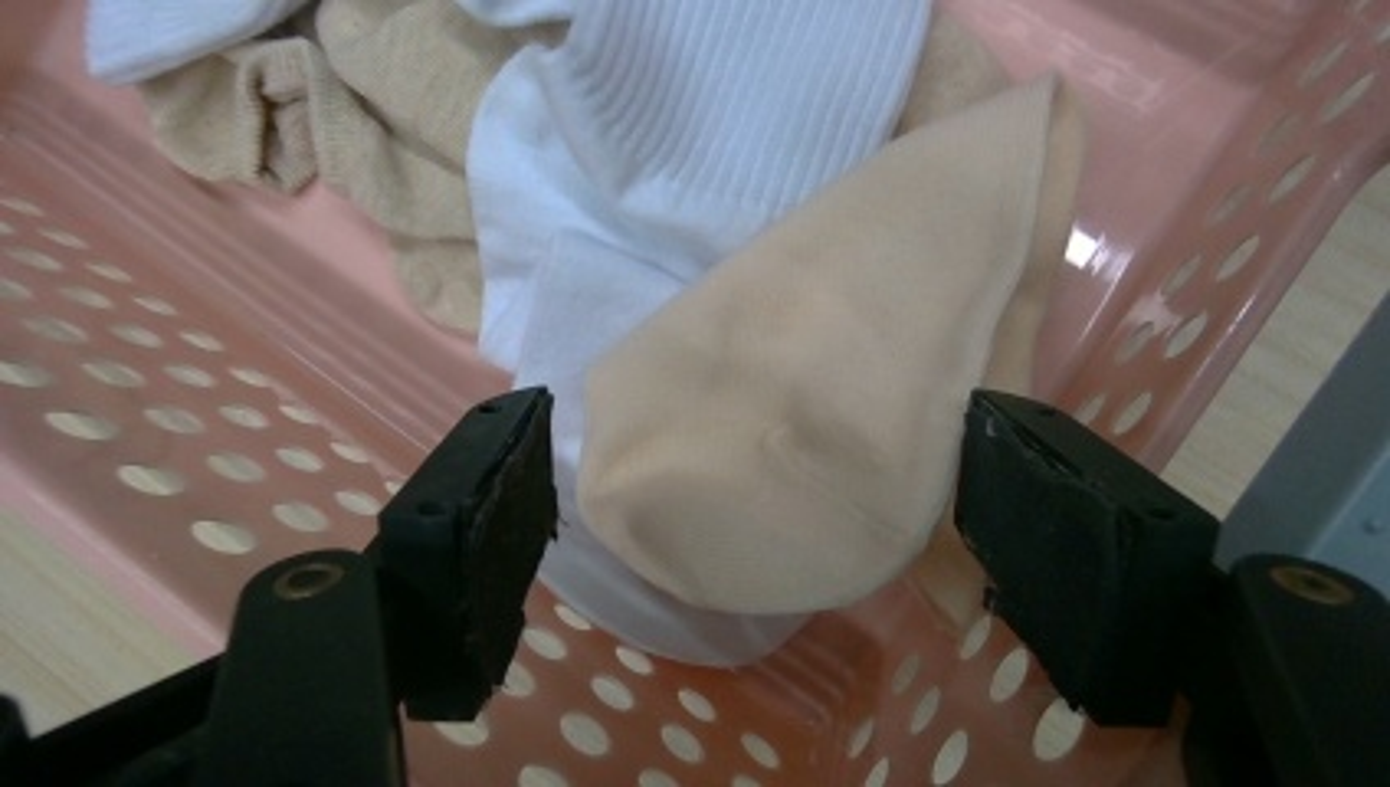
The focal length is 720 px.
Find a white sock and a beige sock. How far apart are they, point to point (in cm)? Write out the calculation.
White sock: pixel (663, 129), depth ≈ 13.8 cm
Beige sock: pixel (778, 398), depth ≈ 12.3 cm
Gap across the image ≈ 5.6 cm
Depth gap = 13.8 − 12.3 = 1.5 cm
Distance = √(gap across the image² + depth gap²) = √(5.6² + 1.5²) = 5.8 cm
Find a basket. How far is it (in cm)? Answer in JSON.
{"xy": [234, 385], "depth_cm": 14.8}
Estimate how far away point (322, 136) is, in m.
0.157
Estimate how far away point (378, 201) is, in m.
0.157
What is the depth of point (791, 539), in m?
0.116
